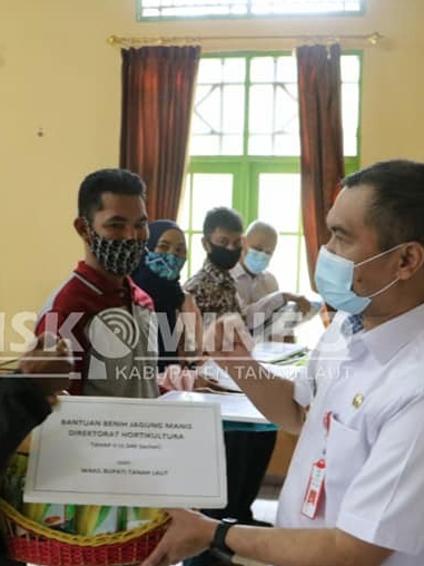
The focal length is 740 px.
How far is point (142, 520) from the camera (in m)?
1.254
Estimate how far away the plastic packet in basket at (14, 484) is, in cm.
129.7
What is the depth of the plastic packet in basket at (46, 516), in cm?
123.7
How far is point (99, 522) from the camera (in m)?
1.244
